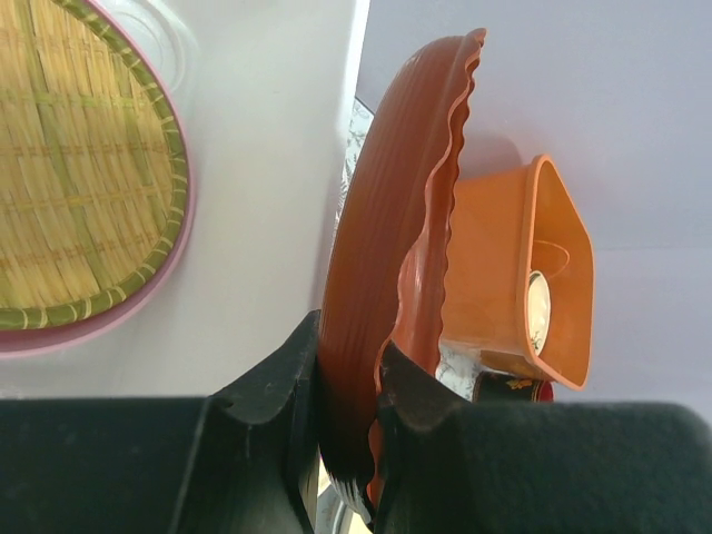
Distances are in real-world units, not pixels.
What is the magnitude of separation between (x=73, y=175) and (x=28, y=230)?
0.131 ft

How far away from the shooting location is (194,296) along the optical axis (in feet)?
0.88

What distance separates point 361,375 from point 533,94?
19.39 inches

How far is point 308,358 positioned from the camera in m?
0.10

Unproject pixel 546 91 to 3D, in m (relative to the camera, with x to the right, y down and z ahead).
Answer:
(0.220, -0.198, 0.477)

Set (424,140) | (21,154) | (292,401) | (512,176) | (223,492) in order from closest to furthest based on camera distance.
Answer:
(223,492) < (292,401) < (424,140) < (21,154) < (512,176)

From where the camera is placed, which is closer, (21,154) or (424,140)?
(424,140)

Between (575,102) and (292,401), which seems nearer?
(292,401)

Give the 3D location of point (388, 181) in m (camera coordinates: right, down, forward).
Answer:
(0.009, -0.020, 0.100)

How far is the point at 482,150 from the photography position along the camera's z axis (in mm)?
625

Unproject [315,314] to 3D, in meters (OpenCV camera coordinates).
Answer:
(-0.011, 0.014, 0.147)

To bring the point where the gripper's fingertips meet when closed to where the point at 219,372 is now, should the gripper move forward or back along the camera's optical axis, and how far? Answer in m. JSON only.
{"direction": "forward", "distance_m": 0.089}

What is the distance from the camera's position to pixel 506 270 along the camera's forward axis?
0.51m

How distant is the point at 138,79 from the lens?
0.850ft

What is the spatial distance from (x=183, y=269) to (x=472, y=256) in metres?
0.38

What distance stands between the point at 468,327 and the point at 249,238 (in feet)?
1.21

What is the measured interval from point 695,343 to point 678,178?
0.38 metres

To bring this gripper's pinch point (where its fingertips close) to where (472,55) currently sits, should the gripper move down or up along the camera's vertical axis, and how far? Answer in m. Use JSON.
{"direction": "up", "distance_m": 0.070}

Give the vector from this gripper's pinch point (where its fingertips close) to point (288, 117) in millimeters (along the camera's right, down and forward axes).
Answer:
(-33, -109, 108)

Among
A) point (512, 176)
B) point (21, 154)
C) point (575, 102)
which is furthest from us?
point (512, 176)

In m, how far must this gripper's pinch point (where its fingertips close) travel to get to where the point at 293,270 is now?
0.08

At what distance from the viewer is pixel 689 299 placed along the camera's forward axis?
823 millimetres

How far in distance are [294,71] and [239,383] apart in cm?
22.7

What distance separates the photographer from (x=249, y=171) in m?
0.27

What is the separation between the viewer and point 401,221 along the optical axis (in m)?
0.10

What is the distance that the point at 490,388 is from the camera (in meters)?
0.77

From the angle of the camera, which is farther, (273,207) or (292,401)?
(273,207)
